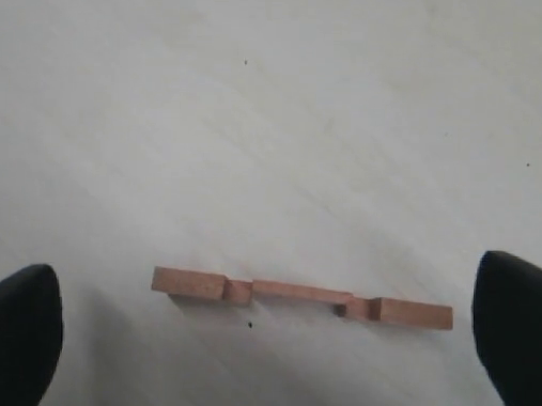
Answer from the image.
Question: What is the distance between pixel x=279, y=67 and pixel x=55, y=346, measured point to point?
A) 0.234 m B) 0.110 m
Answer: B) 0.110 m

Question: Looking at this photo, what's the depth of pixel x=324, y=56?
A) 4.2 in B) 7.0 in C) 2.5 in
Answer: B) 7.0 in

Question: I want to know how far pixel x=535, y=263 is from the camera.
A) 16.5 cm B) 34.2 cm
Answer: A) 16.5 cm

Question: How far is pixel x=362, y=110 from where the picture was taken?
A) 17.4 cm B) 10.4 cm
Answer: A) 17.4 cm

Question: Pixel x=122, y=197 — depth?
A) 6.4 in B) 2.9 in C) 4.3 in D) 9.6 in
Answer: A) 6.4 in

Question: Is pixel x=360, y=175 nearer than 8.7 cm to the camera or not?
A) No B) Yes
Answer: A) No

